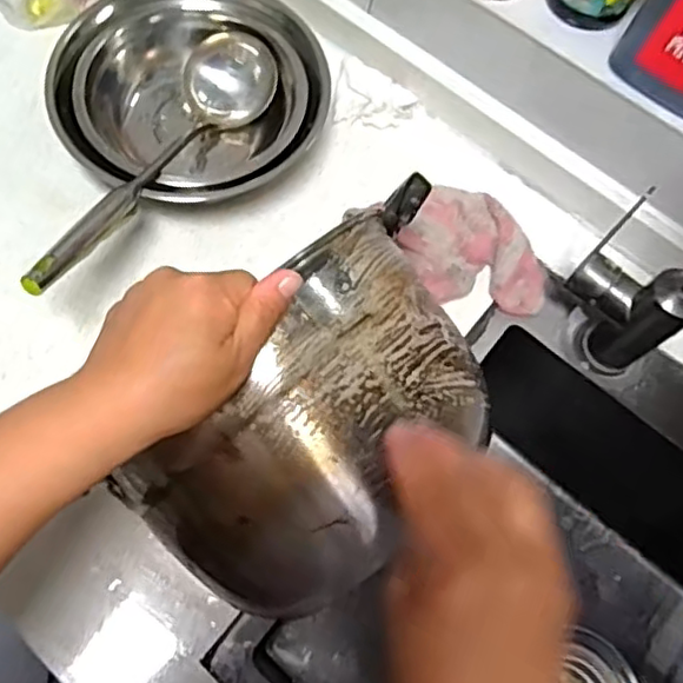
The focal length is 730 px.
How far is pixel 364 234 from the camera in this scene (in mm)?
423

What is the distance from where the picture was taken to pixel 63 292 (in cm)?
60.2

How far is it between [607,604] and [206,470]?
22.82 inches

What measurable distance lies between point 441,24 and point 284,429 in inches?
21.90

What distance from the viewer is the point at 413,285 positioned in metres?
0.435

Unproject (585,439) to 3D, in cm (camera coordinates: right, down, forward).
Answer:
(26.9, 10.1, 89.2)

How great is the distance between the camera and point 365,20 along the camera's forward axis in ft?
2.329

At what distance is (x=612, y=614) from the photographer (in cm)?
81.7

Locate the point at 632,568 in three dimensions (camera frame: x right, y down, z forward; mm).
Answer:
(284, 217, 812)

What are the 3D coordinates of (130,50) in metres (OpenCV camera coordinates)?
(-0.199, -0.274, 0.629)

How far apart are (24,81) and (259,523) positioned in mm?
509

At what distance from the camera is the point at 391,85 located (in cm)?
69.3

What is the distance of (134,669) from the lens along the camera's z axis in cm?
111.0

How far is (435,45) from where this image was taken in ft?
2.520

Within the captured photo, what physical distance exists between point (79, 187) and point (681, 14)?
0.510 meters

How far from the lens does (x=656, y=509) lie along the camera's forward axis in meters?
0.876

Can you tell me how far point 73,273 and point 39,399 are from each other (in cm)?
31.1
